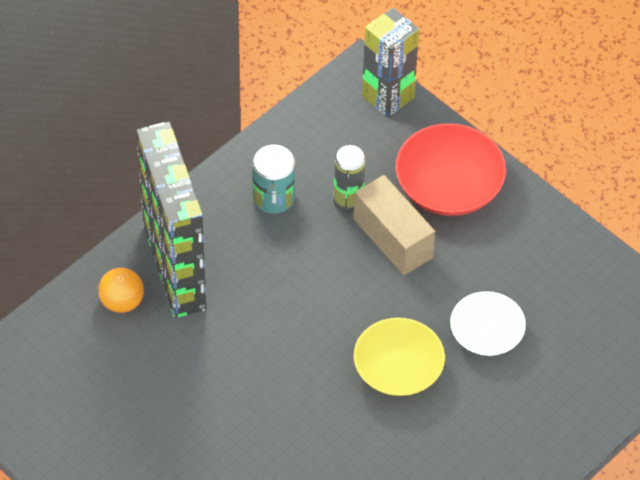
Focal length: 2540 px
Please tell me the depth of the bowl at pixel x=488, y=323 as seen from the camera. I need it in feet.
It's 14.2 feet away.
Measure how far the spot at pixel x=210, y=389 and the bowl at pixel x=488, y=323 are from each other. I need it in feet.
About 1.6 feet.
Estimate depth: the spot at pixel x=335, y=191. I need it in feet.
Approximately 14.5 feet.
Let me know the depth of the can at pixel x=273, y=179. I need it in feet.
I'd say 14.3 feet.
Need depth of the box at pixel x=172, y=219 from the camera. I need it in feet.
I'd say 13.4 feet.
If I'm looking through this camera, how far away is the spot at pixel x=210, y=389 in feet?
Approximately 13.9 feet.
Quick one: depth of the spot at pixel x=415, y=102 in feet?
Estimated at 15.1 feet.
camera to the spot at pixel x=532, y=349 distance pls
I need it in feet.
Its depth is about 14.1 feet.
